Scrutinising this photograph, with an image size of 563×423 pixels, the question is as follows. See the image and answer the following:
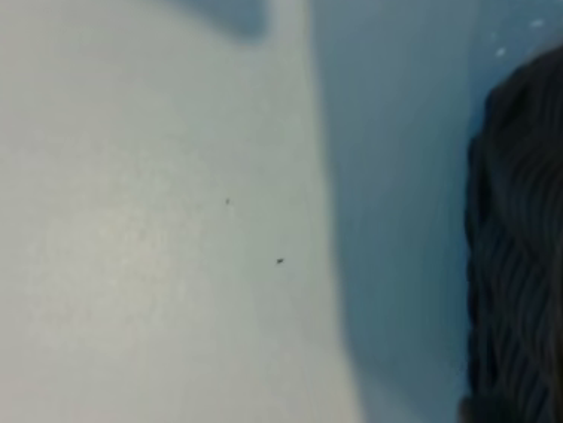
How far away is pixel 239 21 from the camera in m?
0.18

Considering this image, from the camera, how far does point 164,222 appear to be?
7.75 inches

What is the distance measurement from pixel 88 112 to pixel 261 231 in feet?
0.18

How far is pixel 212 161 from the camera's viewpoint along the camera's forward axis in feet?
0.64

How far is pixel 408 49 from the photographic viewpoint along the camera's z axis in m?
0.20

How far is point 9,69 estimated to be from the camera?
17.3 cm

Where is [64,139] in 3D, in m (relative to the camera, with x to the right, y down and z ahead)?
(-0.050, -0.017, 0.181)

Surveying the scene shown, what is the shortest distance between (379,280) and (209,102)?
0.07 meters

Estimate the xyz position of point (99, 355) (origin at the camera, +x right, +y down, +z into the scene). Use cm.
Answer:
(-4.8, 3.8, 20.6)

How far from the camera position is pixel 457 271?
0.22 metres

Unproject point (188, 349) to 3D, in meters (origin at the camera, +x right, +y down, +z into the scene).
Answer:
(-0.025, 0.037, 0.211)

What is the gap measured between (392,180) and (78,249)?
0.08m

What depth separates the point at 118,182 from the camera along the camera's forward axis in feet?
0.62

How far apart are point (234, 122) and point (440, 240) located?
7.0cm

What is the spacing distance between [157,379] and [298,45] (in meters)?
0.10

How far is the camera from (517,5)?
0.645 ft

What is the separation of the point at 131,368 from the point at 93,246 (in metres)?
0.04

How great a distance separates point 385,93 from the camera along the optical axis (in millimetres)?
198
